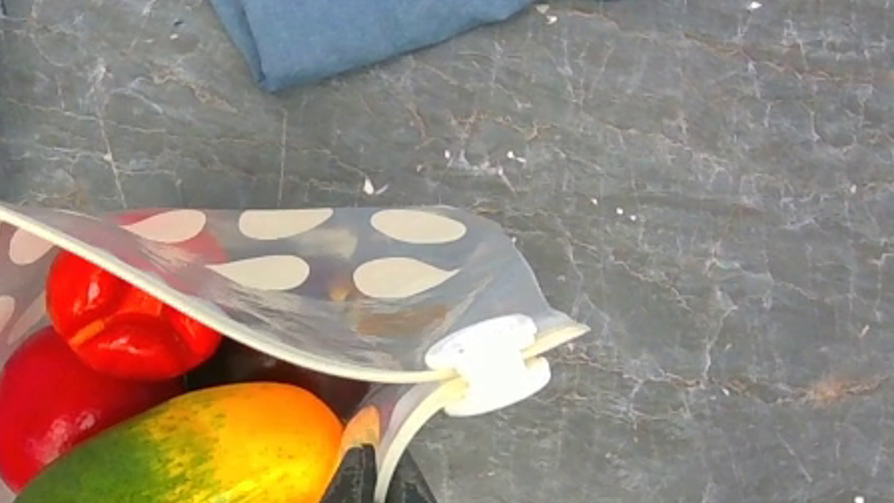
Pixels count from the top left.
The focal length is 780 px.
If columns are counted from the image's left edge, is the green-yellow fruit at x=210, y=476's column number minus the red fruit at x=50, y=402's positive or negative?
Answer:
positive
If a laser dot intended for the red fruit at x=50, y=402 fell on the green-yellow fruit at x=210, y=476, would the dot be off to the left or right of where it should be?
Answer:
right
